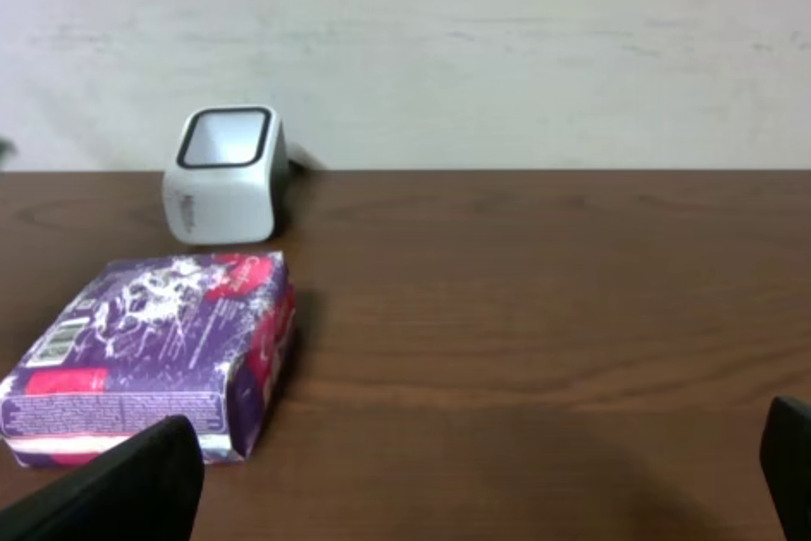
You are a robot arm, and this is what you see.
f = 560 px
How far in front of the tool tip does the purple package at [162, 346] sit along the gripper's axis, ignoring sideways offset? about 163mm
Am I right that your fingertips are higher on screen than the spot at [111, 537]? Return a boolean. true
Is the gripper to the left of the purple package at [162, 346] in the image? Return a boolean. false
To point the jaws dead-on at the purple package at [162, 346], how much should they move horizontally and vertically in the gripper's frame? 156mm to the left; 87mm down
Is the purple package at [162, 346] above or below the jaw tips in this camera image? above
